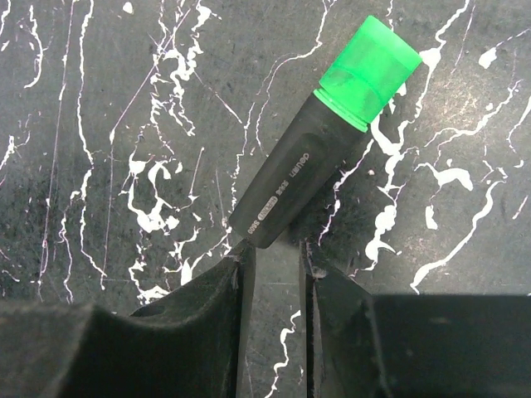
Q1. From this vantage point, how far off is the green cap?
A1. 132 millimetres.

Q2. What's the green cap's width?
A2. 34 millimetres or so.

